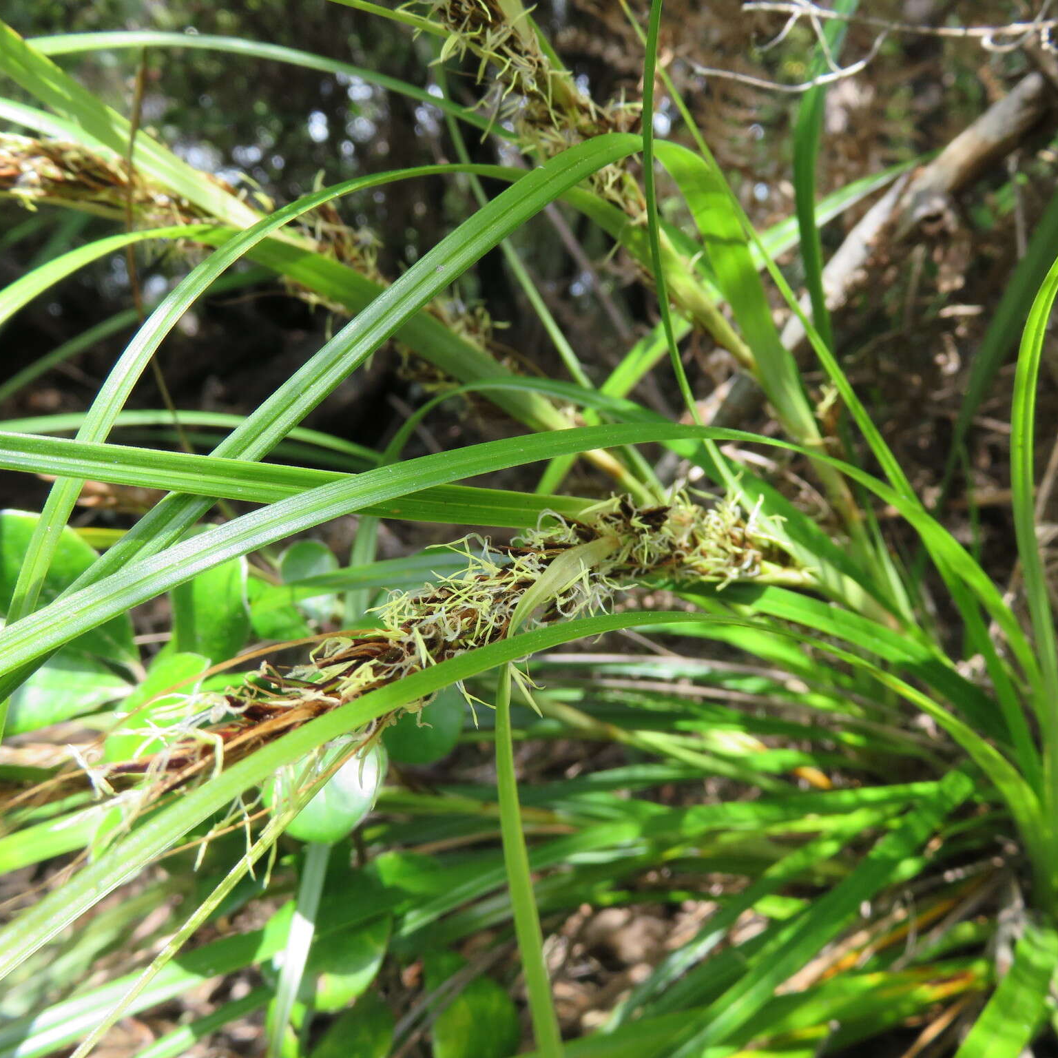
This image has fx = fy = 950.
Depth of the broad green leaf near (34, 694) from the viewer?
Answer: 18.1 cm.
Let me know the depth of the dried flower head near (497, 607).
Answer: 13.0 cm.
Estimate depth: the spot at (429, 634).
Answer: 12.8 cm.
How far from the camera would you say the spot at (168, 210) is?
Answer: 17.3 cm.
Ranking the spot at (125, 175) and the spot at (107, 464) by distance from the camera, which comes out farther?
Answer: The spot at (125, 175).
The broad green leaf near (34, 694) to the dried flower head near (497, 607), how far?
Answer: 10.6 cm.
